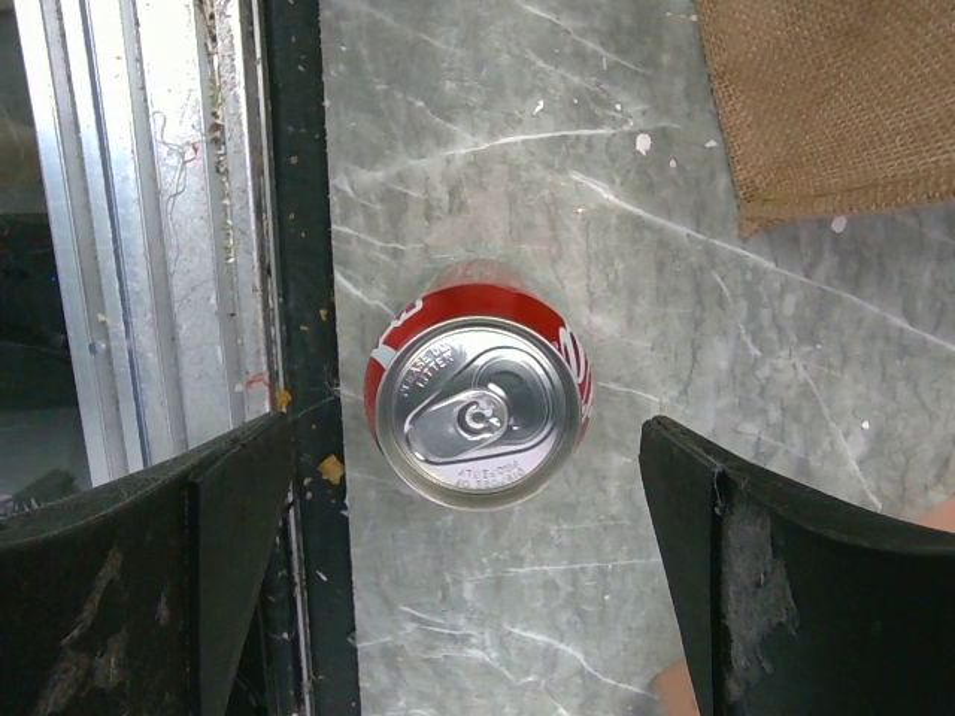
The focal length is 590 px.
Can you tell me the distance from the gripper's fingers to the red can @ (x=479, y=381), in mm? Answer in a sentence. The gap from the gripper tips to the red can @ (x=479, y=381) is around 10 mm.
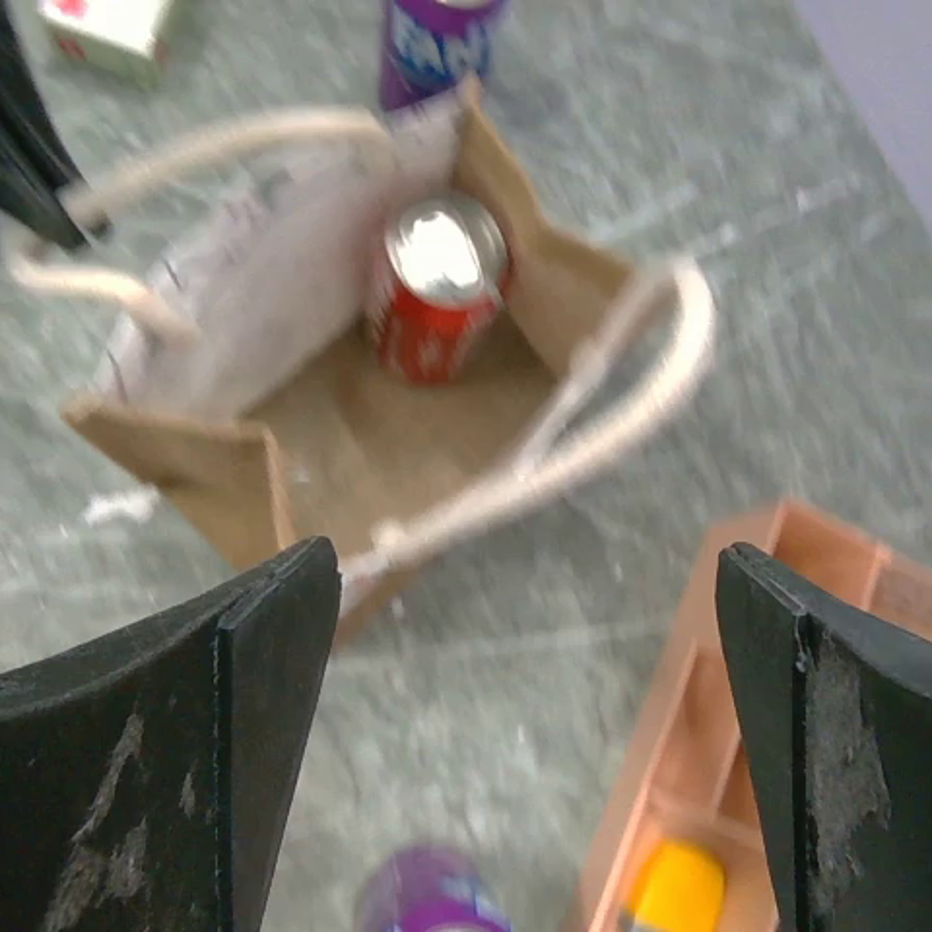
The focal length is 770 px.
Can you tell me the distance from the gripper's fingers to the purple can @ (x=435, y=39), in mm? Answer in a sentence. The gap from the gripper tips to the purple can @ (x=435, y=39) is around 349 mm.
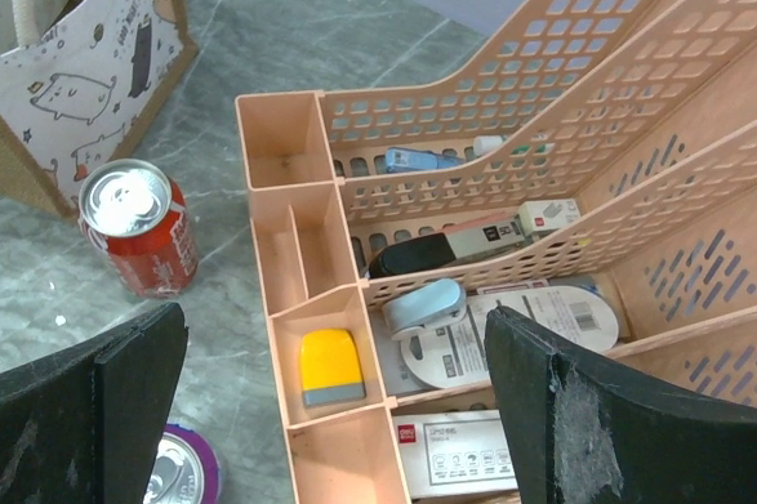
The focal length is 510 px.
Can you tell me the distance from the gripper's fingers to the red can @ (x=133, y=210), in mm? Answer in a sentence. The gap from the gripper tips to the red can @ (x=133, y=210) is around 210 mm.
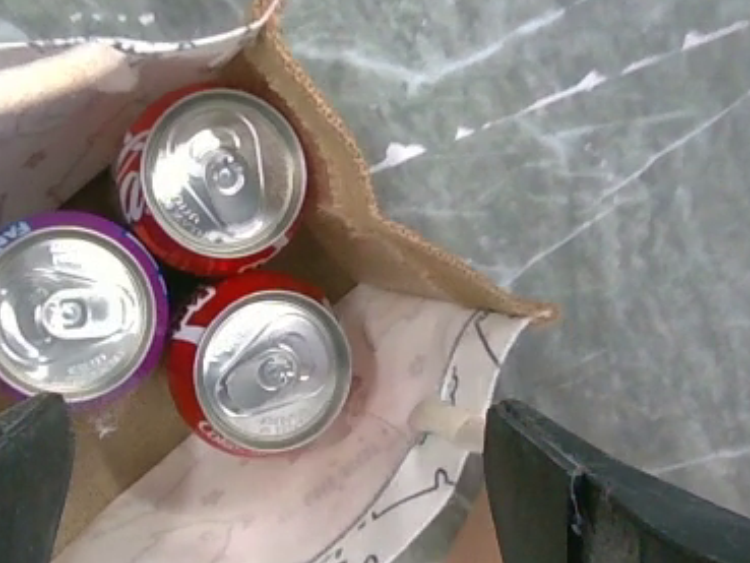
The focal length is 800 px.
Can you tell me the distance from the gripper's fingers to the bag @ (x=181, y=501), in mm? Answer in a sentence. The gap from the gripper tips to the bag @ (x=181, y=501) is around 197 mm.
